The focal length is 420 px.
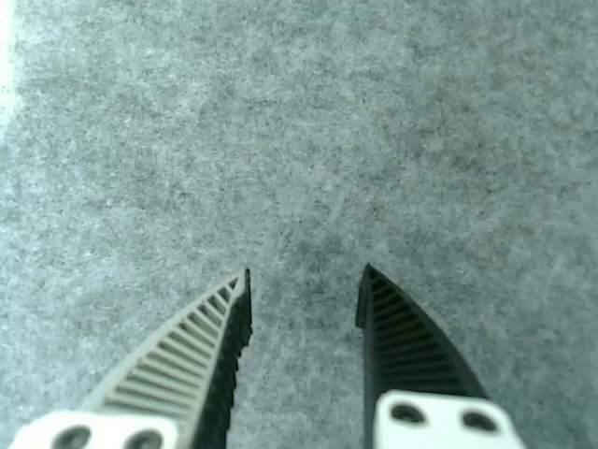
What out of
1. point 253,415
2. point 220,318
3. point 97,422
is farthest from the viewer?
point 253,415

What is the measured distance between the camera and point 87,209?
16.2 centimetres

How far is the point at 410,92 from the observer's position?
16.9 cm

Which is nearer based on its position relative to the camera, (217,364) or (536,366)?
(217,364)

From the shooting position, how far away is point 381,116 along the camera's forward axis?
0.168 metres

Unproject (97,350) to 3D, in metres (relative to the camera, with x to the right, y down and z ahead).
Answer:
(-0.074, 0.046, 0.156)

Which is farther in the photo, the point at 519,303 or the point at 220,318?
the point at 519,303

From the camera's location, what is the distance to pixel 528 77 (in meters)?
0.172

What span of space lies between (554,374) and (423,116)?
0.110m

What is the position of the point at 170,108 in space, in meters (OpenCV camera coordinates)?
(-0.050, -0.046, 0.166)

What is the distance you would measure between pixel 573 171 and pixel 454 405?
5.29 inches

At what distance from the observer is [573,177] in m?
0.168

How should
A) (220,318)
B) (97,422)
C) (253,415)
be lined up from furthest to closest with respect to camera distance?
(253,415) → (220,318) → (97,422)

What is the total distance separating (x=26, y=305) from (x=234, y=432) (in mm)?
90

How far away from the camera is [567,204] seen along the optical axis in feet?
0.546

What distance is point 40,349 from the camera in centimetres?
15.6

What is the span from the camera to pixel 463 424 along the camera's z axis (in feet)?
0.244

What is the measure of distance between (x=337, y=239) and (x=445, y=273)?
4.3cm

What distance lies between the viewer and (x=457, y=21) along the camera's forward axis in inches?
6.82

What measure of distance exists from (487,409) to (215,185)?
120 millimetres

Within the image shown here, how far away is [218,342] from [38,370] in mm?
98

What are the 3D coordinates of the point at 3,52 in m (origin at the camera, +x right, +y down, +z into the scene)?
(-0.117, -0.069, 0.167)

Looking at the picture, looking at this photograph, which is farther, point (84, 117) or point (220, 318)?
point (84, 117)
